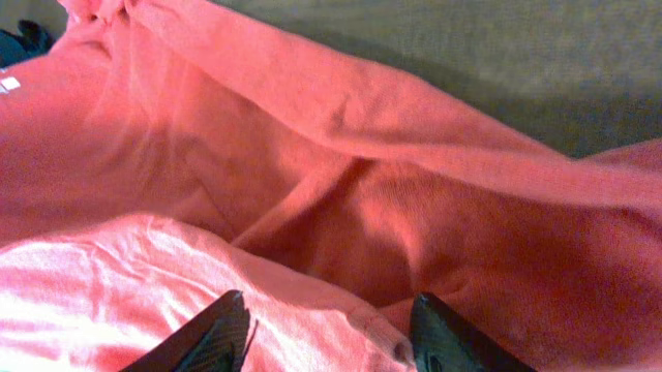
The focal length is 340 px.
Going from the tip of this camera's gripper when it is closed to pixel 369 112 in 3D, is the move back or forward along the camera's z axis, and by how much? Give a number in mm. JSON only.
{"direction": "forward", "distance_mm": 32}

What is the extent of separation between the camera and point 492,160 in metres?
0.100

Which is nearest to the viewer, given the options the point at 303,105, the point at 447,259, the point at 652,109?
the point at 652,109

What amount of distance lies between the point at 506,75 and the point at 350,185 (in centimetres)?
6.4

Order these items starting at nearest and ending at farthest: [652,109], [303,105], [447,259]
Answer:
[652,109] < [447,259] < [303,105]

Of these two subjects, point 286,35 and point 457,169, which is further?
point 286,35

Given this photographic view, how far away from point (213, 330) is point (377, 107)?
0.301ft

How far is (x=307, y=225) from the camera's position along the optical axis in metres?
0.138

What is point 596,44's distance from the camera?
0.089 m

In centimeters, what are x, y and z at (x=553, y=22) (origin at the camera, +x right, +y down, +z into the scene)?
(6.5, -4.7, 9.5)

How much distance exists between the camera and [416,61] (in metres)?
0.121

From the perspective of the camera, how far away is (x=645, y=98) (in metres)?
0.082

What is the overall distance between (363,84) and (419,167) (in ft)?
0.133

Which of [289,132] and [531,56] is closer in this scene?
[531,56]

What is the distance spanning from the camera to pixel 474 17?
10.9cm

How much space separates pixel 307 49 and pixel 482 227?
0.105m

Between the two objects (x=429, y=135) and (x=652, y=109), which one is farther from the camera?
(x=429, y=135)

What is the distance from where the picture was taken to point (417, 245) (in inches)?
4.36

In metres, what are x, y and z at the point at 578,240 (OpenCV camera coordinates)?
(0.067, 0.015, 0.089)

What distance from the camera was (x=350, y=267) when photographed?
4.94 inches

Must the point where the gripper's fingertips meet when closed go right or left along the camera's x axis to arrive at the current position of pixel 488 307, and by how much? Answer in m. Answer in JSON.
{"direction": "right", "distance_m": 0.046}

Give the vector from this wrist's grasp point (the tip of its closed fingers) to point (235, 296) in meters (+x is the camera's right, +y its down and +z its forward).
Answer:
(-0.024, -0.006, -0.007)

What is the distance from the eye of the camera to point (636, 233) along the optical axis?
0.081 meters

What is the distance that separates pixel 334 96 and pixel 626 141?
94 millimetres

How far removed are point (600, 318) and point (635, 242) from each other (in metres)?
0.021

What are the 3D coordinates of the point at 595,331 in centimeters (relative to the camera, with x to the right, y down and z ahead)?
(6.8, 3.7, 8.5)

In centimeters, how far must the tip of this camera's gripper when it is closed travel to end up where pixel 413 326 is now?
2.5
